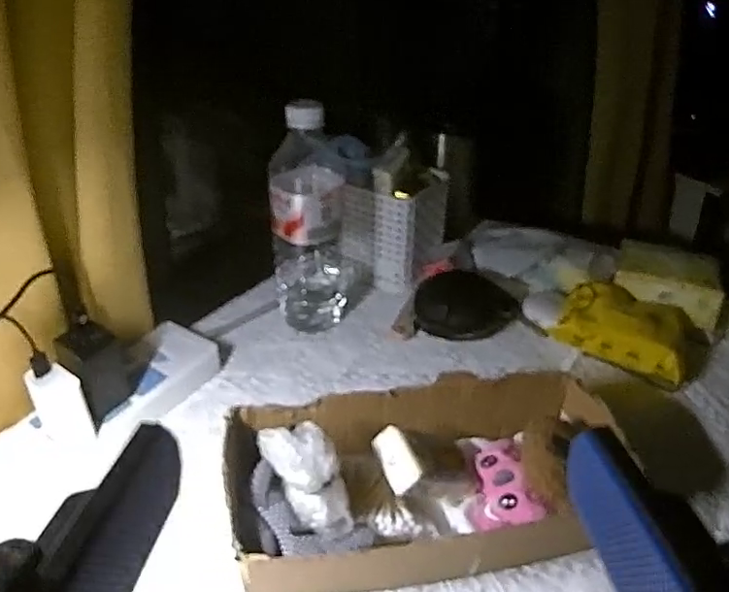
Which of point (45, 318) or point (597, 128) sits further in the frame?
point (597, 128)

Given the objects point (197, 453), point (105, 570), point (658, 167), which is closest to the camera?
point (105, 570)

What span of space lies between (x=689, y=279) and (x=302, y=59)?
1.676ft

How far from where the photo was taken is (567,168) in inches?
39.65

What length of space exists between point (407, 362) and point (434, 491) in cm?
19.8

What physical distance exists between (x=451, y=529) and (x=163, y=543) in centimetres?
19.9

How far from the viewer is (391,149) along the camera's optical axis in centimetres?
61.8

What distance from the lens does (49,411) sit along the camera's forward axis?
392mm

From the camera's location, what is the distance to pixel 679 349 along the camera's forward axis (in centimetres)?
51.8

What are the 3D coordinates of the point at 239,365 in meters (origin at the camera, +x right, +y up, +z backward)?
(-0.117, -0.065, -0.549)

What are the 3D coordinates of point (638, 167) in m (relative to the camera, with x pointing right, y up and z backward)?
(0.503, 0.234, -0.996)

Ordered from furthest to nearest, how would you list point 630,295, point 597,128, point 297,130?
1. point 597,128
2. point 630,295
3. point 297,130

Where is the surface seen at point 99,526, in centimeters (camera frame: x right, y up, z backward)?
(-4.3, -3.8, -8.6)

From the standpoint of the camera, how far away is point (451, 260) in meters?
0.65

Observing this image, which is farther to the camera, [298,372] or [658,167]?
[658,167]

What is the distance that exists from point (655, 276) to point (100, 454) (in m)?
0.55

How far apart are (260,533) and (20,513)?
0.20m

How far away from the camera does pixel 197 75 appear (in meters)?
0.60

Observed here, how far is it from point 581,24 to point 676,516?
986mm

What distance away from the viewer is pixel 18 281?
1.242 feet

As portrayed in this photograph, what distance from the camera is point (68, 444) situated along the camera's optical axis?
0.41 m

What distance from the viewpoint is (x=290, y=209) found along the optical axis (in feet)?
1.71

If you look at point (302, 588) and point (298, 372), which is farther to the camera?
point (298, 372)
